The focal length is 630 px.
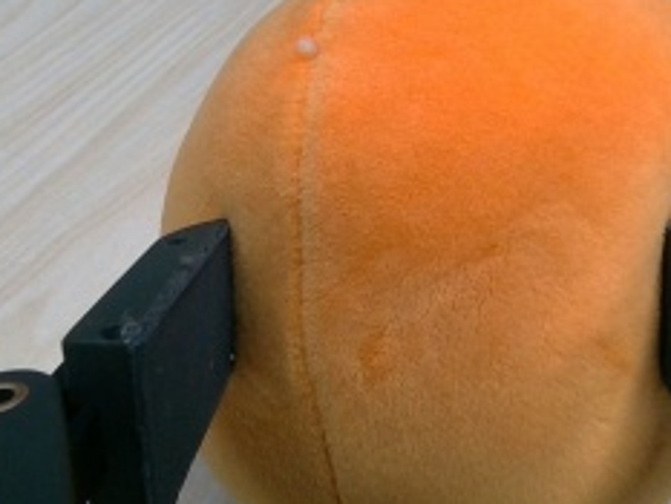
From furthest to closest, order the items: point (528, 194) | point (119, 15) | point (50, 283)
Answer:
point (119, 15), point (50, 283), point (528, 194)

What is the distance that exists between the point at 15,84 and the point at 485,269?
8.91 inches

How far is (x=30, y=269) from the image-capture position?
0.19m

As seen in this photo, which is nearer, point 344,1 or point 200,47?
point 344,1

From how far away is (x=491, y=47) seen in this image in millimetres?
79

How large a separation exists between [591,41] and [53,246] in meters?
0.17

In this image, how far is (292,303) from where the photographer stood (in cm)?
8.3

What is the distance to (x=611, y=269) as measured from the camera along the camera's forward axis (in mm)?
79

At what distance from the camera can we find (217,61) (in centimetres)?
25.0

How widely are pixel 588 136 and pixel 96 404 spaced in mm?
66

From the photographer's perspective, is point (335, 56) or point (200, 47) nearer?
point (335, 56)

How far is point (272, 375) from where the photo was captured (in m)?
0.09

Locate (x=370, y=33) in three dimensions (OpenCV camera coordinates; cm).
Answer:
(0.5, -2.9, 8.2)

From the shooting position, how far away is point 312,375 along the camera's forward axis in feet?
0.27

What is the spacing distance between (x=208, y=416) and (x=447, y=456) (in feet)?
0.10

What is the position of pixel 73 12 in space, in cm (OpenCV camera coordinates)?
(-11.2, -10.3, 27.3)

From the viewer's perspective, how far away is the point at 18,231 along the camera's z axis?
200 mm

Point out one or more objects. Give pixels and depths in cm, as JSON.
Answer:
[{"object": "orange plush ball", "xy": [467, 249], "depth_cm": 7.9}]
